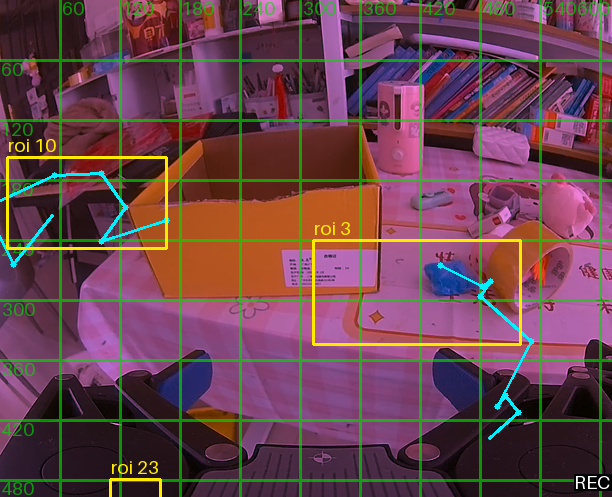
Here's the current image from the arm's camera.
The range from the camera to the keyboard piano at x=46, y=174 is 920 mm.
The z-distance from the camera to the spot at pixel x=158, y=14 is 773 mm.
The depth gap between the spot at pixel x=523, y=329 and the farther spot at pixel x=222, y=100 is 684 mm.
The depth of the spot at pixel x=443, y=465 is 53 mm.
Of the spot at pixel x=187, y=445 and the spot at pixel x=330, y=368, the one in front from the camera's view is the spot at pixel x=187, y=445.
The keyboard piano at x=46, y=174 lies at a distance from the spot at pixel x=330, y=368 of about 1177 mm.
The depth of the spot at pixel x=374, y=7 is 593 mm.
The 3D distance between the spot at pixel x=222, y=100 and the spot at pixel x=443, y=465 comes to 1067 mm.
